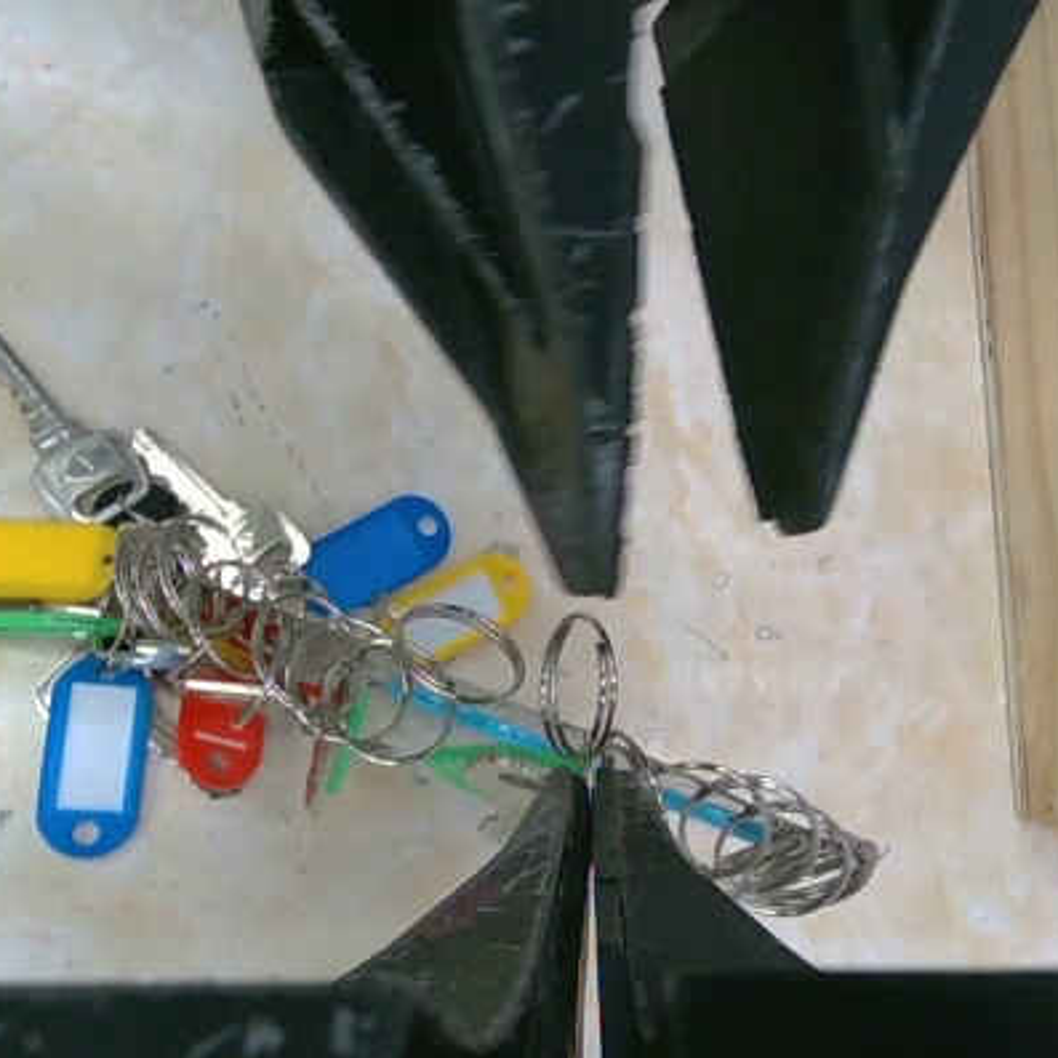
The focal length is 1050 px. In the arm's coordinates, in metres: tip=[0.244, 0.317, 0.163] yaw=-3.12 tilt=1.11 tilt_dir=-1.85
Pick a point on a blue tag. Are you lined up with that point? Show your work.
Blue tag: pixel (379, 552)
Spot straight below the gripper: (311, 795)
Gap right in the image ~ 0.013 m
Gap up in the image ~ 0.066 m
Image right, in the arm's axes = (cos(yaw), sin(yaw)) = (cos(-3.12), sin(-3.12)) = (-1.000, -0.022)
Image up, in the arm's axes = (-sin(yaw), cos(yaw)) = (0.022, -1.000)
Move = gap right * image right + gap up * image up = 0.013 * (-1.000, -0.022) + 0.066 * (0.022, -1.000) = (-0.012, -0.066) m
Goal = tip + move = (0.244, 0.317) + (-0.012, -0.066) = (0.232, 0.251) m
Distance to move = sqrt((-0.012)**2 + (-0.066)**2) = 0.067 m
Lined up (within 0.02 m)? 0.067 >= 0.02, so no
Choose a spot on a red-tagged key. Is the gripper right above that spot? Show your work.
Red-tagged key: pixel (219, 752)
Spot straight below the gripper: (311, 795)
Gap right in the image ~ -0.025 m
Gap up in the image ~ 0.010 m
Image right, in the arm's axes = (cos(yaw), sin(yaw)) = (cos(-3.12), sin(-3.12)) = (-1.000, -0.022)
Image up, in the arm's axes = (-sin(yaw), cos(yaw)) = (0.022, -1.000)
Move = gap right * image right + gap up * image up = -0.025 * (-1.000, -0.022) + 0.010 * (0.022, -1.000) = (0.025, -0.009) m
Goal = tip + move = (0.244, 0.317) + (0.025, -0.009) = (0.269, 0.308) m
Distance to move = sqrt(0.025**2 + (-0.009)**2) = 0.027 m
Lined up (within 0.02 m)? 0.027 >= 0.02, so no
